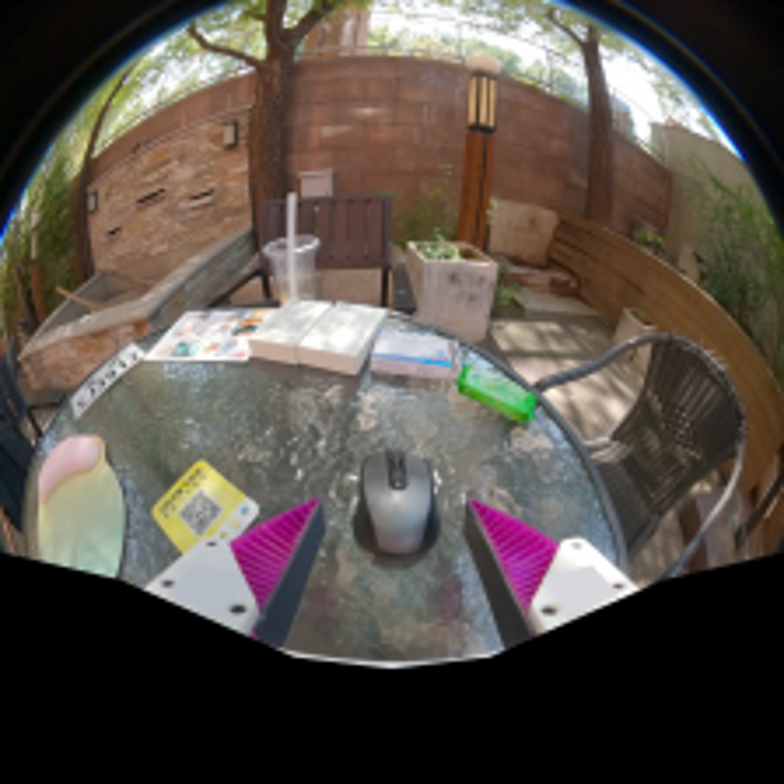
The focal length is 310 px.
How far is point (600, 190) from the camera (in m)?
1.99
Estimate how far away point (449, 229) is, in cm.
300.9
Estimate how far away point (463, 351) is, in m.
0.40
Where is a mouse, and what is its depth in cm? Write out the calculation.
Pixel: (397, 495)
Edges: (362, 502), (432, 502)
Size in the image = 432 - 362 = 70 px
Physical size ~ 4.9 cm
Depth = focal length * physical size / size in the image = 310 * 4.9 / 70 = 21.7 cm
